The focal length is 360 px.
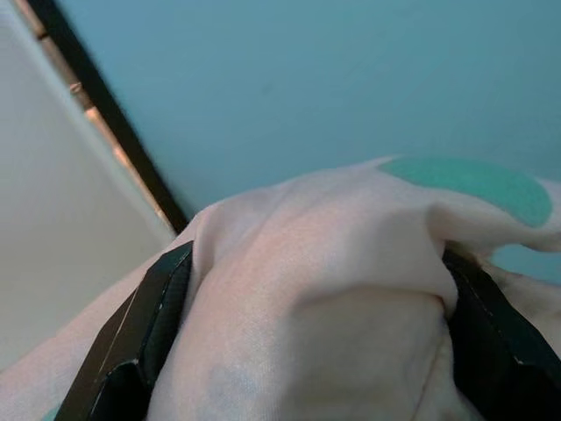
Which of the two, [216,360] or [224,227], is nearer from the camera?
[216,360]

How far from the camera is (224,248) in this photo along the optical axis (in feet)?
0.323

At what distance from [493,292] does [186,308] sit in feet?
0.235

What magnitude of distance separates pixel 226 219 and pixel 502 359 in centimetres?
7.4

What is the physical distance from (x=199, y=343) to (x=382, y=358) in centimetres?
3.6

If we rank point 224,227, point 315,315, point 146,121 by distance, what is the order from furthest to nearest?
point 146,121 > point 224,227 > point 315,315

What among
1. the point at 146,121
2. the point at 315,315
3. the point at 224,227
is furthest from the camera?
the point at 146,121

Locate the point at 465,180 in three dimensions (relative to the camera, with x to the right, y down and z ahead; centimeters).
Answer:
(4.0, -0.6, 7.7)

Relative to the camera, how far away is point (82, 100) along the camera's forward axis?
244 millimetres

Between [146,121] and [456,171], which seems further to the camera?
[146,121]

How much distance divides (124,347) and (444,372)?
0.066m

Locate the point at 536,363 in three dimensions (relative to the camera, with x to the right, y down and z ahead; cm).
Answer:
(4.6, 2.8, 6.3)

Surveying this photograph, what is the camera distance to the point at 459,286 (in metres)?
0.081

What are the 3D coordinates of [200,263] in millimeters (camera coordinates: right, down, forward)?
(-23, 16, 100)

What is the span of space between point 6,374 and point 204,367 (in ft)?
0.216

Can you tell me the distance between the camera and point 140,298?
7.9 cm

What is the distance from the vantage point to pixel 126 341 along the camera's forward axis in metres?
0.069

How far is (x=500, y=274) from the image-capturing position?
8.6 centimetres

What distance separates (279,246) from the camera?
2.71 inches

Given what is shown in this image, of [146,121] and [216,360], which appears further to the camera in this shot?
[146,121]

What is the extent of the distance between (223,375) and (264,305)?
0.014 metres

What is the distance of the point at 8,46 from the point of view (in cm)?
22.8

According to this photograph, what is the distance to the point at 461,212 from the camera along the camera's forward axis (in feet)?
0.244
